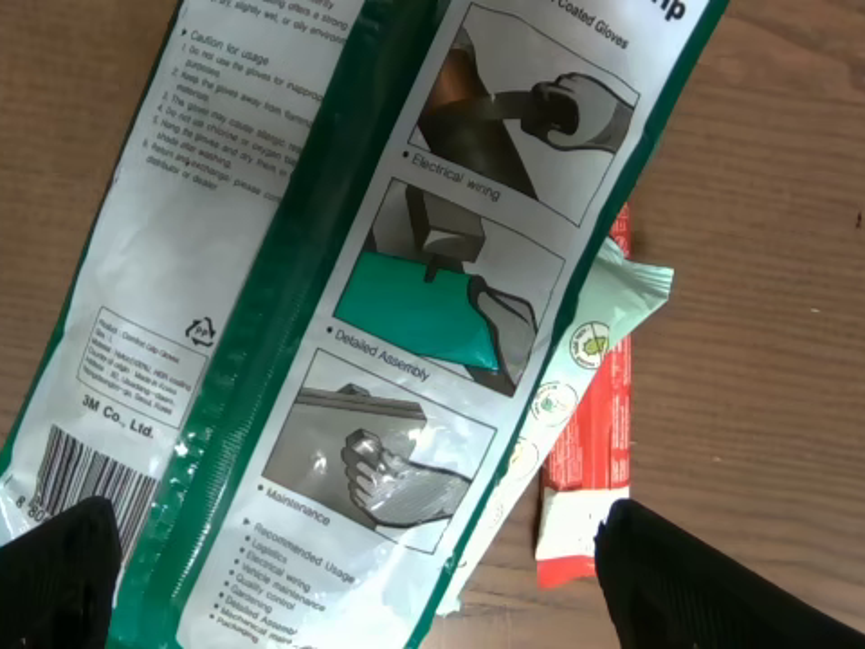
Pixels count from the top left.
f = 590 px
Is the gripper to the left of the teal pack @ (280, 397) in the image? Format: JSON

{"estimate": false}

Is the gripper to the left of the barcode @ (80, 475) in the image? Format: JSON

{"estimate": false}

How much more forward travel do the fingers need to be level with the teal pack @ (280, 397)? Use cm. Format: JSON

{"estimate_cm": 5.9}

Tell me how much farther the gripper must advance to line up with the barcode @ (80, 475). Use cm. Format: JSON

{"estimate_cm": 5.9}

